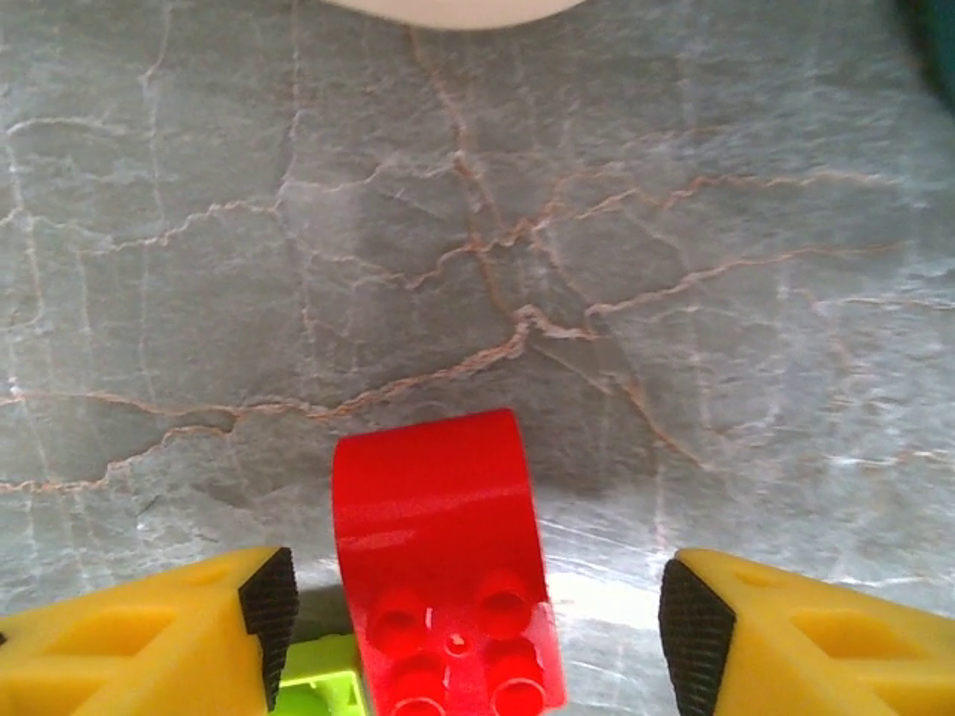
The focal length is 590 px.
Input: Should the camera swing left or right to bring the lime brick at (323,686) toward the centre of the view?
Output: left
Input: If the robot turned its wrist camera as little as possible so that the lime brick at (323,686) just slipped out of view, would it turn left or right?
Output: right
